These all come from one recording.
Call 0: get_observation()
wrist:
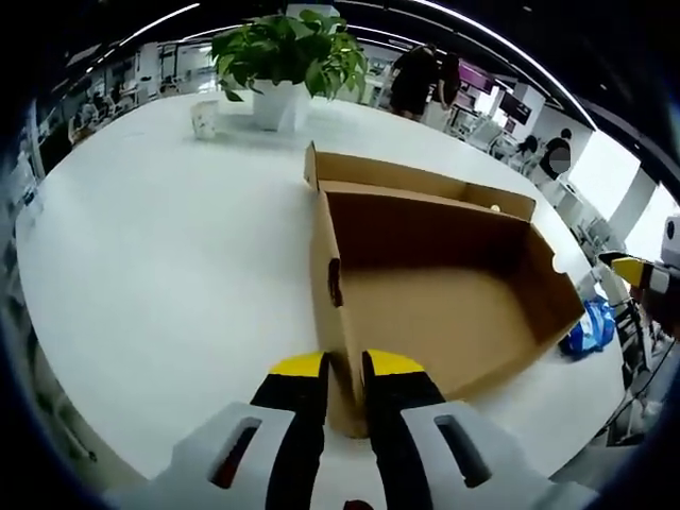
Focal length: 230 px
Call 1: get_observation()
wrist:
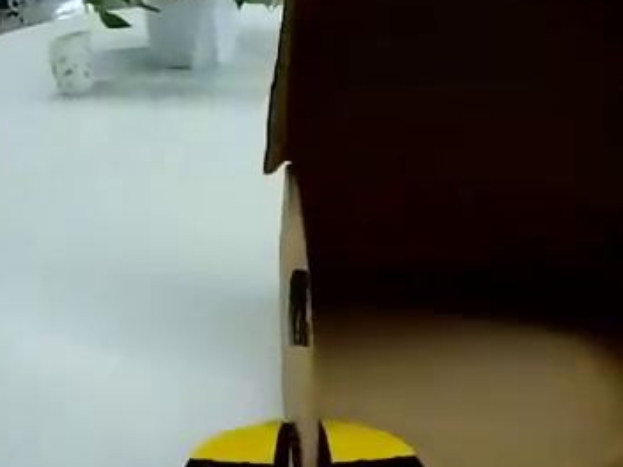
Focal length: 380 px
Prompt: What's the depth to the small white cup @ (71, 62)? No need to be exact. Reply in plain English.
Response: Roughly 39 centimetres.

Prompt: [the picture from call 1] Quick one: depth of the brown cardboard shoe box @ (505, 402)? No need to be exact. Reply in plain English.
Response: 16 centimetres.

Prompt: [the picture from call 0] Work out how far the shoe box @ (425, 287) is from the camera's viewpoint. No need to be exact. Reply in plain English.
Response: The camera is 23 centimetres from the shoe box @ (425, 287).

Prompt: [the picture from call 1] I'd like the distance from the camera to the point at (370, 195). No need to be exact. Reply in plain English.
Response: The point at (370, 195) sits about 19 centimetres away.

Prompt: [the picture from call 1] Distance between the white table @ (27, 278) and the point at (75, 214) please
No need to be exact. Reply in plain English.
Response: 7 centimetres

